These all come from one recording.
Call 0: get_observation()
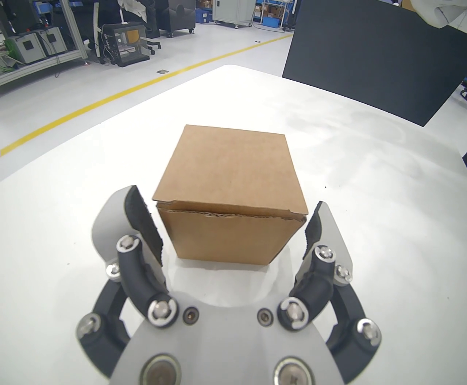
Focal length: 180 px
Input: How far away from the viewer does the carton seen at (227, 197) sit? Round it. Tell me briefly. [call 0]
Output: The camera is separated from the carton seen at (227, 197) by 0.10 m.
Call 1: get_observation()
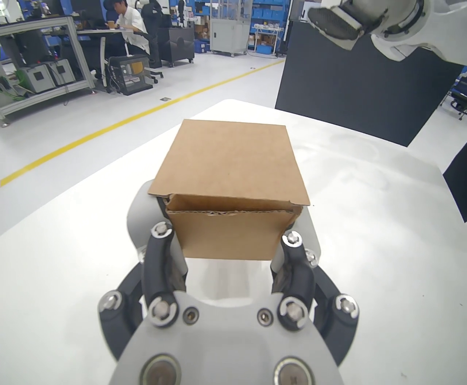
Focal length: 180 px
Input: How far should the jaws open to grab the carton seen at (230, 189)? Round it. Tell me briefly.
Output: From the image, the width of the carton seen at (230, 189) is estimated at 0.09 m.
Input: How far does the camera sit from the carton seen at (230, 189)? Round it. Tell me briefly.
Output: The carton seen at (230, 189) appears at a camera distance of 0.09 m.
